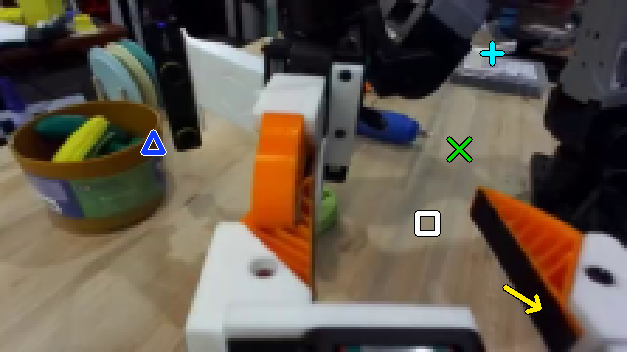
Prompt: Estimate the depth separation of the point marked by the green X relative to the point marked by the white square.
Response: It's 142 millimeters farther away.

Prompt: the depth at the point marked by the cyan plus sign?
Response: About 780 millimeters from the camera.

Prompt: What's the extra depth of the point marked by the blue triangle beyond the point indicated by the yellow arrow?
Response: 251 millimeters behind.

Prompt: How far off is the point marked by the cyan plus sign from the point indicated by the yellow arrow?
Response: It's about 801 millimeters.

